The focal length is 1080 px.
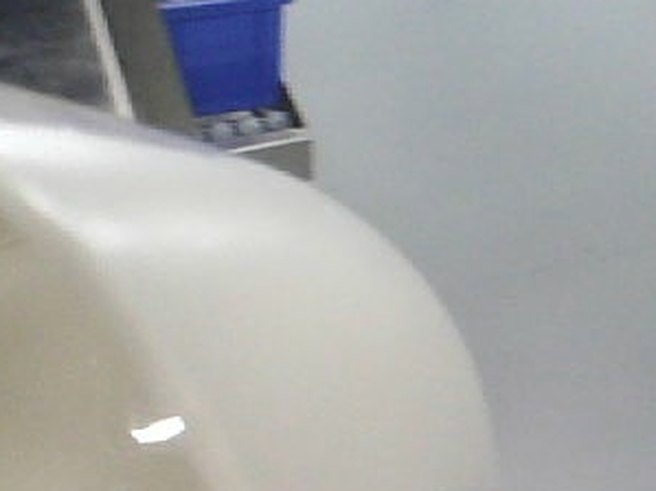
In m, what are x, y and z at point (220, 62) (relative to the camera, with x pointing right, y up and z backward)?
(-0.122, 0.210, -1.267)

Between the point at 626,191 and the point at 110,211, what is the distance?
1390 mm

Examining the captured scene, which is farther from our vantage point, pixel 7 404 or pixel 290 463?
pixel 7 404

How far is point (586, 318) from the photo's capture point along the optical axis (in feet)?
4.22

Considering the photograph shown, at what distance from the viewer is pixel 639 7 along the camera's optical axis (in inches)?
65.42

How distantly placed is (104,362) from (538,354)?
113.7 cm

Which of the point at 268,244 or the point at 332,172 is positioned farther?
the point at 332,172

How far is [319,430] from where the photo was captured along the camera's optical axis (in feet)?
0.30

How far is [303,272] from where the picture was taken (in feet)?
0.35

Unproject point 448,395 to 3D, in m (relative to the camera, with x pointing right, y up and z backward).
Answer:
(0.014, -0.017, -0.122)

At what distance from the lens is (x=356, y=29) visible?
1.74 metres

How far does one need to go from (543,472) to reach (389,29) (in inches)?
32.39

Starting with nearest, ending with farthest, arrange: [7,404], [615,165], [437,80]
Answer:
[7,404] → [615,165] → [437,80]

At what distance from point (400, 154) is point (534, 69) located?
10.13 inches

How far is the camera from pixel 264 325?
94mm

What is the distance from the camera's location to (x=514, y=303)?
132.3 cm

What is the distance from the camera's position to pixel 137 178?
0.10m

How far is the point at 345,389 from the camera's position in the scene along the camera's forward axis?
100 millimetres

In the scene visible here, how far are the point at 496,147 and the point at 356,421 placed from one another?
4.716 ft

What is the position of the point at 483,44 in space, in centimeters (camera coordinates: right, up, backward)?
(23.9, 31.0, -166.4)

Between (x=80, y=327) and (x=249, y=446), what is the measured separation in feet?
0.32

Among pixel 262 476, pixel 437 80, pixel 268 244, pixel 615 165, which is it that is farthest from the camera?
pixel 437 80

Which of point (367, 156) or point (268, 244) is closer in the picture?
point (268, 244)
